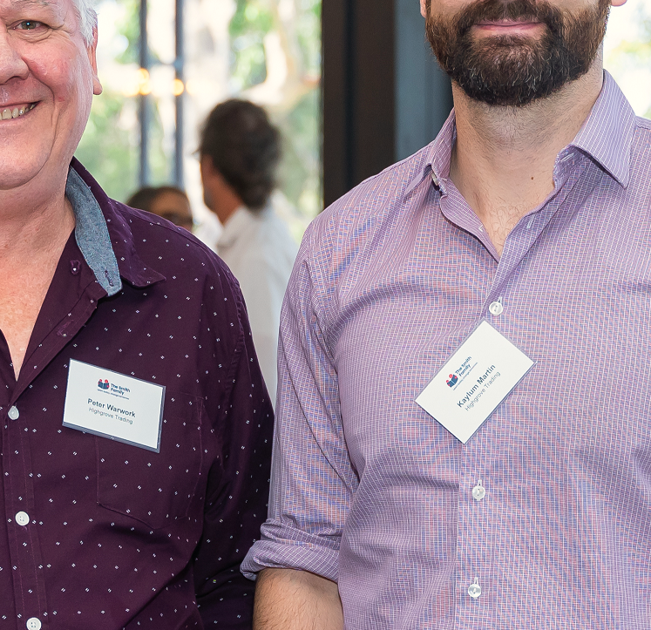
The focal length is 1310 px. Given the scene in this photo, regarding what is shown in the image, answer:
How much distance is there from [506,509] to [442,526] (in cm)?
9

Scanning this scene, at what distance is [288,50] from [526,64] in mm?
3560

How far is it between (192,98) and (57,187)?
369 cm

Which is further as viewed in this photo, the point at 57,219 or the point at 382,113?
the point at 382,113

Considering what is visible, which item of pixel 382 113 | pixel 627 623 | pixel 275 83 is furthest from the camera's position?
pixel 275 83

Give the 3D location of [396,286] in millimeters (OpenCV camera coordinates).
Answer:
(95, -39, 1766)

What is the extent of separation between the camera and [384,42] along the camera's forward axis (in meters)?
4.28

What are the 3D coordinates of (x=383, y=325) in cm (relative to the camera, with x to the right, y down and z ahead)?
(8, 1, 176)

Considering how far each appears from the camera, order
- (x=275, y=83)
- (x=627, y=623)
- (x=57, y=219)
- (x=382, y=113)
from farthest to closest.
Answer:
(x=275, y=83), (x=382, y=113), (x=57, y=219), (x=627, y=623)

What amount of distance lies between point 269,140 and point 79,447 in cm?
297

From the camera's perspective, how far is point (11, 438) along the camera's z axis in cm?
169

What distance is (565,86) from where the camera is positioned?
5.59ft

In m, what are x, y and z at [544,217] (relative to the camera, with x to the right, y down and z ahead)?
(0.28, -0.13, 1.70)

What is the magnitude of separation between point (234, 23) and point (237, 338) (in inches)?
138

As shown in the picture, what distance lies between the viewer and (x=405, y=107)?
14.1ft

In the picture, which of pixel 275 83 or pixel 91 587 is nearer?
pixel 91 587

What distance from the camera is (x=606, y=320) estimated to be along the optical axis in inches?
64.7

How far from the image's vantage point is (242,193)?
453 centimetres

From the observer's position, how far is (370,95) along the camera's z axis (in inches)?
170

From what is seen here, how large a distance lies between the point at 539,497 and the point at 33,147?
31.6 inches

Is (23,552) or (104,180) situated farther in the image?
(104,180)

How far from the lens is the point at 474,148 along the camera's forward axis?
1.78 meters

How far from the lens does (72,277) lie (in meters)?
1.82
